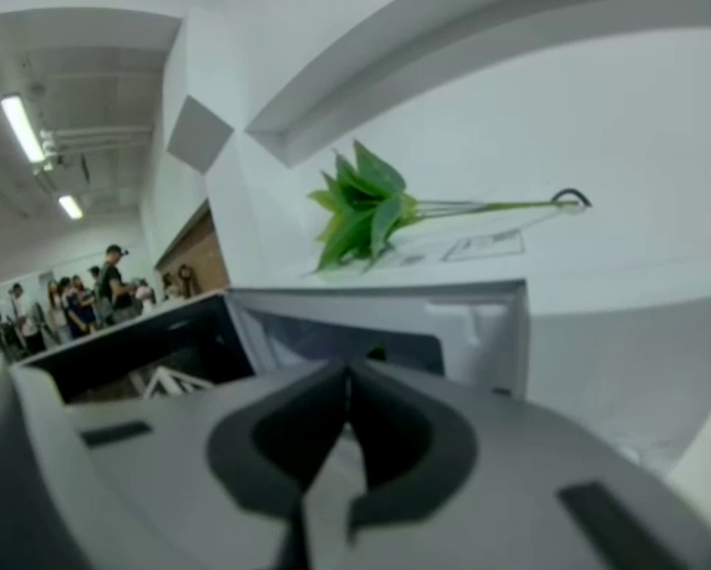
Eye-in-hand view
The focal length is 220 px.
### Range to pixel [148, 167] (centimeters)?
210.2 centimeters

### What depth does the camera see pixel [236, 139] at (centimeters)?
57.5 centimeters

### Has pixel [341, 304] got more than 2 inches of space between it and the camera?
yes

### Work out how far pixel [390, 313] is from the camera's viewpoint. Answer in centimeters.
12.7 centimeters

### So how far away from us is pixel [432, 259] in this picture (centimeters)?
13.6 centimeters

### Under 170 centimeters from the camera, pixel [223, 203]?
yes

